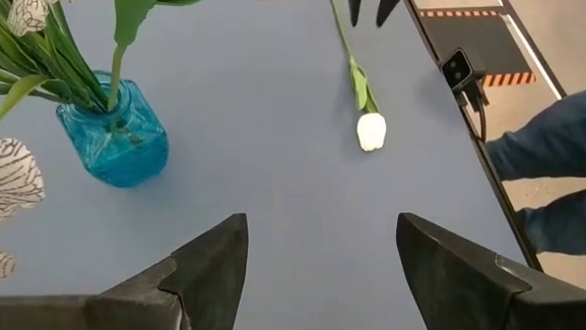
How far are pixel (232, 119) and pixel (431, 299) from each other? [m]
around 0.343 m
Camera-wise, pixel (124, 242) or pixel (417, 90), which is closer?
pixel (124, 242)
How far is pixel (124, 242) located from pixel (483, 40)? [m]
around 2.001 m
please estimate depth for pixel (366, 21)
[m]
around 0.512 m
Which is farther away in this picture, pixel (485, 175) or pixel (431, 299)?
pixel (485, 175)
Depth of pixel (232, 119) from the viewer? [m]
around 0.397 m
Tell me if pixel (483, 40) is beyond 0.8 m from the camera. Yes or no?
yes
